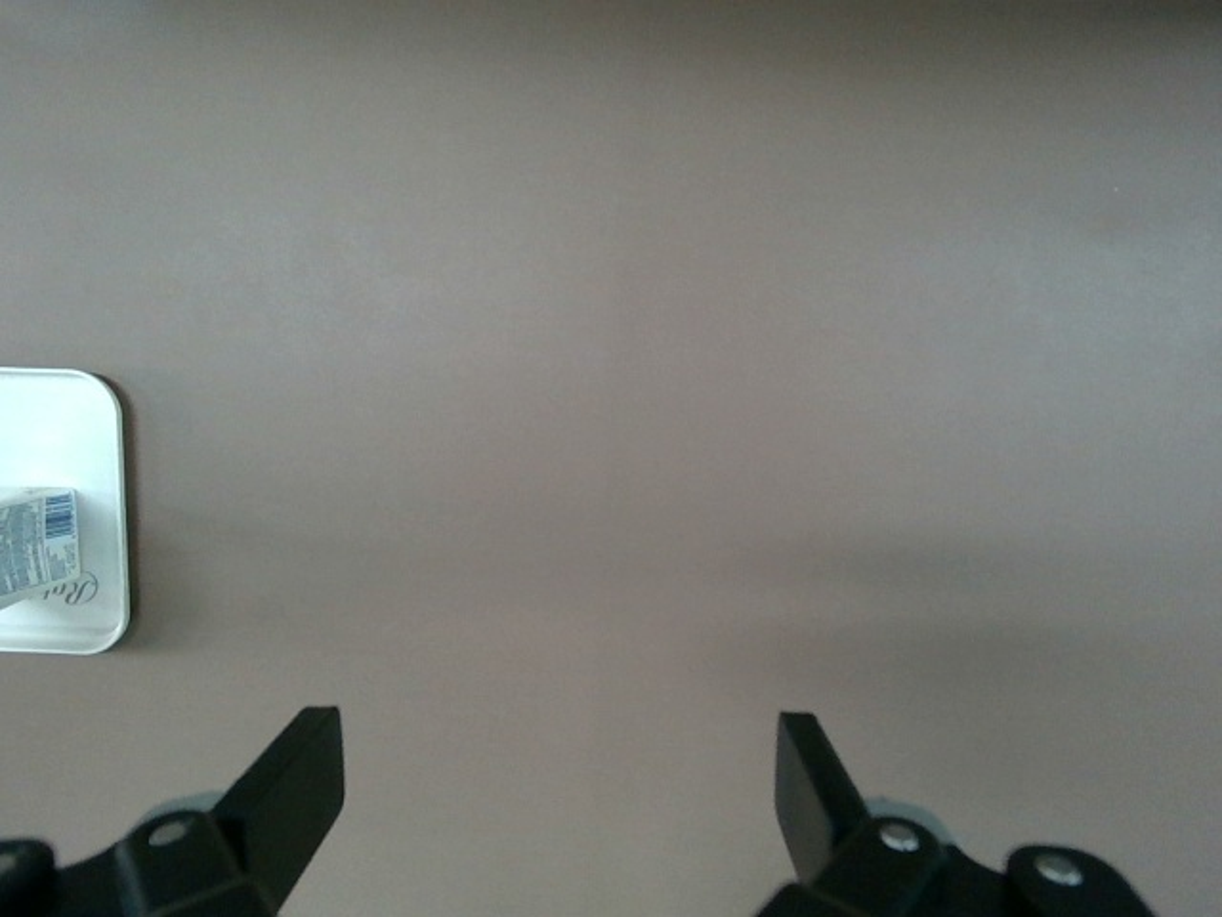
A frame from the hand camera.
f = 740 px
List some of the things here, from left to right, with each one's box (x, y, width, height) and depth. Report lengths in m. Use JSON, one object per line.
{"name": "white plastic tray", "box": [0, 367, 130, 286], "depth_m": 0.558}
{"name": "small white box", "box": [0, 487, 82, 119], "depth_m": 0.537}

